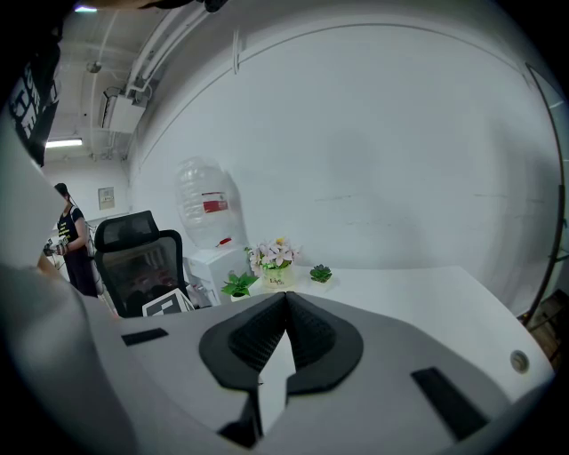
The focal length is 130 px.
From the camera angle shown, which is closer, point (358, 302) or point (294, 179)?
point (358, 302)

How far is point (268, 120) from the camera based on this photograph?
0.603 meters

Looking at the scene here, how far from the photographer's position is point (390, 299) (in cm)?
31.0

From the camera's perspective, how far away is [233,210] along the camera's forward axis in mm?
808

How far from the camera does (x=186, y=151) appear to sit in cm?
94.9

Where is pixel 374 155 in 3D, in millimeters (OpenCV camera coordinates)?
(366, -289, 453)

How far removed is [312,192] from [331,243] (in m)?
0.249

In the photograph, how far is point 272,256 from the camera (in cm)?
41.0

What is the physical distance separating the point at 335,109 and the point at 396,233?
60.2 cm

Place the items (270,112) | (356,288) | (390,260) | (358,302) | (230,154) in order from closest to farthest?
(358,302) → (356,288) → (390,260) → (270,112) → (230,154)

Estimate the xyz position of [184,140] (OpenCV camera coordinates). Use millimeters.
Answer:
(-931, -794, 945)

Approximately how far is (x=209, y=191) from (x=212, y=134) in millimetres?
513

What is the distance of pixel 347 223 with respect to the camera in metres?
0.556

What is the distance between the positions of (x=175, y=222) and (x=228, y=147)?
108.8 cm

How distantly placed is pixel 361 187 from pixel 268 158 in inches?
18.45

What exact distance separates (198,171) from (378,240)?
36.12 inches

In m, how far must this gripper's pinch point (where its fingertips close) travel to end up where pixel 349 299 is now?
0.371

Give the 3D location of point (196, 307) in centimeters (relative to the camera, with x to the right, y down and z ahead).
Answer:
(-58.4, 53.5, 71.8)

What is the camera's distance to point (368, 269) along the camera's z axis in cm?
54.7

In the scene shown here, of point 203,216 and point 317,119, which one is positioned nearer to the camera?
point 317,119

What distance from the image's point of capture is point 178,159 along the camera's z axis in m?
1.028

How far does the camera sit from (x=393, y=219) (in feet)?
1.539

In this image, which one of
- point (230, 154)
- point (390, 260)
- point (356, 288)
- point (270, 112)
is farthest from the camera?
point (230, 154)

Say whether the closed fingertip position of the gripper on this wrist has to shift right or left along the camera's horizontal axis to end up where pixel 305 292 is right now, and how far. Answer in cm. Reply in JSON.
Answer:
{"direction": "right", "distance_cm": 7.6}

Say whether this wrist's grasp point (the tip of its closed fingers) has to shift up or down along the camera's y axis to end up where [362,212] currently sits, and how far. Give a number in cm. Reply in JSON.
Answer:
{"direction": "up", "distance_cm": 11.1}

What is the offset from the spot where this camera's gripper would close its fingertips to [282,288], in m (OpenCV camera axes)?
(-0.003, 0.176, 0.363)

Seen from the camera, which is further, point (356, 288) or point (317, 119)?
point (317, 119)
